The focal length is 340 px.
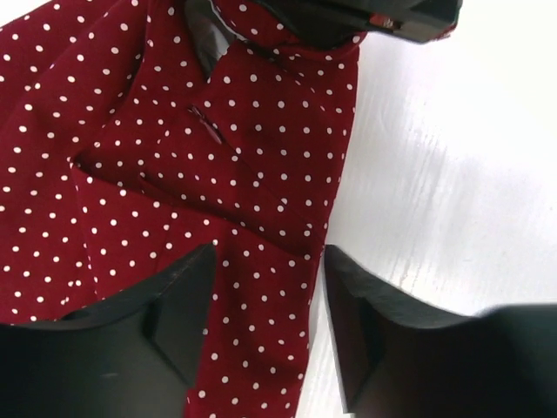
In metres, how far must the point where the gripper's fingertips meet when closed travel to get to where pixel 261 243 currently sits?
0.028

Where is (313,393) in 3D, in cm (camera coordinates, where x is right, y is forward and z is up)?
(2.0, 20.6, -10.9)

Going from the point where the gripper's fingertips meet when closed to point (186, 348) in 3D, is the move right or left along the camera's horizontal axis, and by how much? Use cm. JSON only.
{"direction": "left", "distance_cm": 2.5}

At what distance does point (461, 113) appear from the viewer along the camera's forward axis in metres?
0.189

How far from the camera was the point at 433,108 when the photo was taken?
19.1 centimetres

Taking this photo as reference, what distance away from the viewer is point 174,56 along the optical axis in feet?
0.590

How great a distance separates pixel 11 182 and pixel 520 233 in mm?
281

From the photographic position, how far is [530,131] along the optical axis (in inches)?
7.32

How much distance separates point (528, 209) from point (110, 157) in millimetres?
234

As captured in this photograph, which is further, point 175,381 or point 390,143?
point 390,143

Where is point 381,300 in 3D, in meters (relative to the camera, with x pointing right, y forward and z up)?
(0.025, 0.084, -0.021)

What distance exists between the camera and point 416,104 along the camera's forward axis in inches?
7.54

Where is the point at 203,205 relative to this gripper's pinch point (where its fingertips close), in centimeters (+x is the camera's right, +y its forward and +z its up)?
(-3.6, 3.2, 2.0)

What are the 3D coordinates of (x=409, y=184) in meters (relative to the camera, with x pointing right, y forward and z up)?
(0.073, 0.194, 0.017)

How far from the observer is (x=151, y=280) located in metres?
0.101

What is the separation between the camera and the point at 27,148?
7.11 inches

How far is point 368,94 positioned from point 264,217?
0.093 meters

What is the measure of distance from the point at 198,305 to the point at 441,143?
0.156 m

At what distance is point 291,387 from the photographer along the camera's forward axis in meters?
0.185

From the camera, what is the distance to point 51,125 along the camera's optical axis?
0.181m

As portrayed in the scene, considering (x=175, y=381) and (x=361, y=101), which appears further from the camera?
(x=361, y=101)

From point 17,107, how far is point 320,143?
6.38 inches

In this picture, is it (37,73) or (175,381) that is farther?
(37,73)

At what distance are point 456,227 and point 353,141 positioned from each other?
3.00 inches

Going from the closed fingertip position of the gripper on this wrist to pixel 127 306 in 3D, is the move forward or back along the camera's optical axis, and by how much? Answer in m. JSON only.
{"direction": "back", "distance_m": 0.068}
